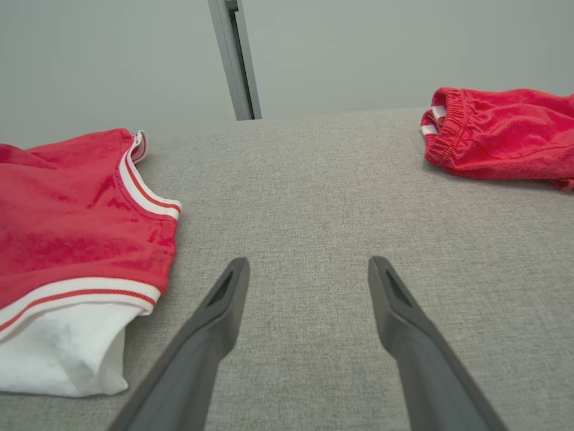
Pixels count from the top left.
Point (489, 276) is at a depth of 161 millimeters.
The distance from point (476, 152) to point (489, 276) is 109 millimeters.
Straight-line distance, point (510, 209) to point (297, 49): 564 millimeters.
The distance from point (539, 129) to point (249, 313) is 272 millimeters.
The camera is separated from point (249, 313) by 162 millimeters.
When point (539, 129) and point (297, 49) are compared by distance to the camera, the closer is point (539, 129).
